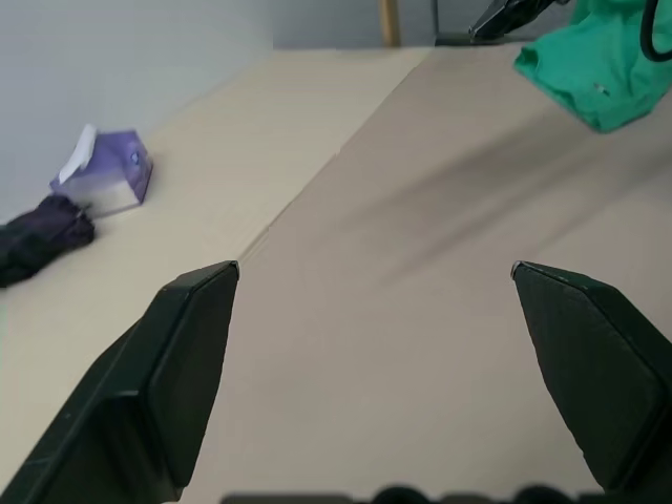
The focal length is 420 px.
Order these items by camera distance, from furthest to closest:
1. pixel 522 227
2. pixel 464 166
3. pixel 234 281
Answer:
1. pixel 464 166
2. pixel 522 227
3. pixel 234 281

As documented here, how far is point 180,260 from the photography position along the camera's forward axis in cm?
43.2

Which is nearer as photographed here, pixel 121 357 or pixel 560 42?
pixel 121 357

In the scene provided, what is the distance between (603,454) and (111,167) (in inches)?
22.56

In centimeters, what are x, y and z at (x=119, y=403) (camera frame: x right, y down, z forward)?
(-3.1, 2.2, 5.9)

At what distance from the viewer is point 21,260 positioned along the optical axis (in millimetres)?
459

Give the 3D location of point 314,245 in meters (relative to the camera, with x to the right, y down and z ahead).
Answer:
(-0.019, -0.009, 0.395)

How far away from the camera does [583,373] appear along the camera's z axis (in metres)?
0.077

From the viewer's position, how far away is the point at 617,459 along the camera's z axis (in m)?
0.068

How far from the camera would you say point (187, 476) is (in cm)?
7.2

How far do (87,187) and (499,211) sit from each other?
0.485 meters

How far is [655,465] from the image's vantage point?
62 mm

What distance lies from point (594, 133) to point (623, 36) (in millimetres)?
217

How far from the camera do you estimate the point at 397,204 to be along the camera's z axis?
419 mm

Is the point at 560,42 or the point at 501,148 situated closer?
the point at 501,148

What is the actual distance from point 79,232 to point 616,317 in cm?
54.5

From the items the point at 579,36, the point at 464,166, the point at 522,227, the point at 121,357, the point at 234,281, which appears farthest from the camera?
the point at 579,36

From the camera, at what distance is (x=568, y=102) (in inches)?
19.91

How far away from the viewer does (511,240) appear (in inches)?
13.64

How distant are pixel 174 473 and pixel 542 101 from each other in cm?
59.1

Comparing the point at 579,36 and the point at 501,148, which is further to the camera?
the point at 579,36

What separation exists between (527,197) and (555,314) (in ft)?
1.107

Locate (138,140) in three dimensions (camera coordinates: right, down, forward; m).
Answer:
(-0.281, -0.165, 0.589)
